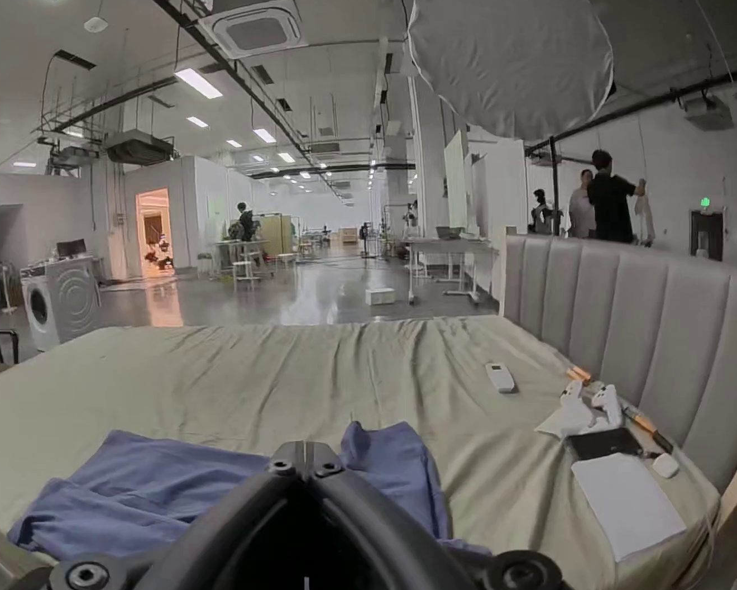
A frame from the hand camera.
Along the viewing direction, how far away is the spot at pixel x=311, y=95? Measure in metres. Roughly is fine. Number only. 7.2
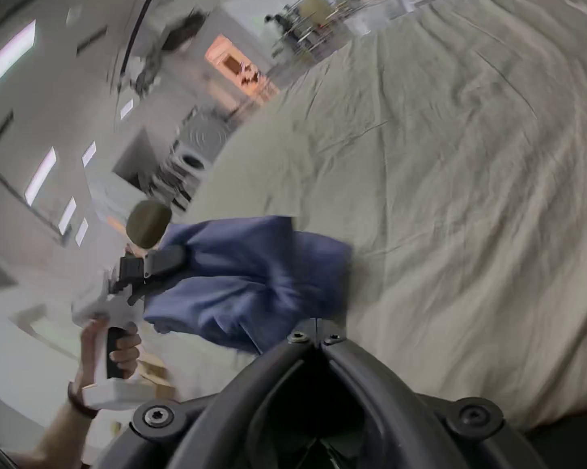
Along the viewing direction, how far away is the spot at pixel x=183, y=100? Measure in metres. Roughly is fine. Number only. 6.3
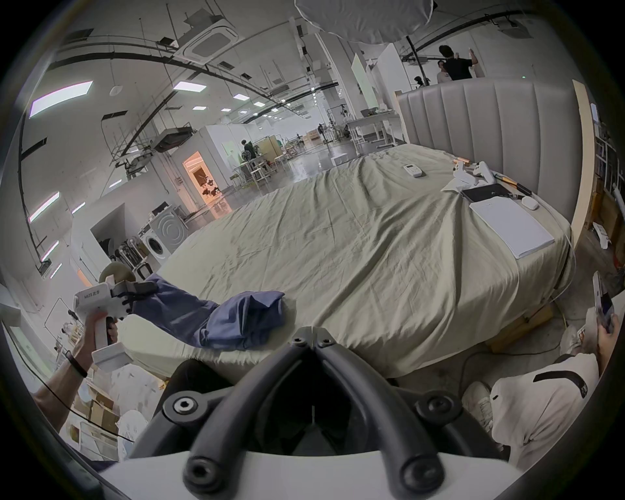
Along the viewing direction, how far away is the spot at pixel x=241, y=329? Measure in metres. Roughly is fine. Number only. 0.3
